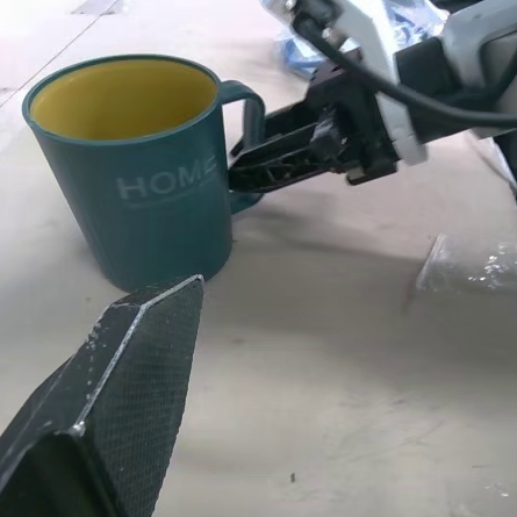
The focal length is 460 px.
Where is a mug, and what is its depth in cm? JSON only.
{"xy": [149, 185], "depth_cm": 18.8}
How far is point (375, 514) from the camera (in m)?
0.168
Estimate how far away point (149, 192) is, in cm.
19.0
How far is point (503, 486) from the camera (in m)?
0.177
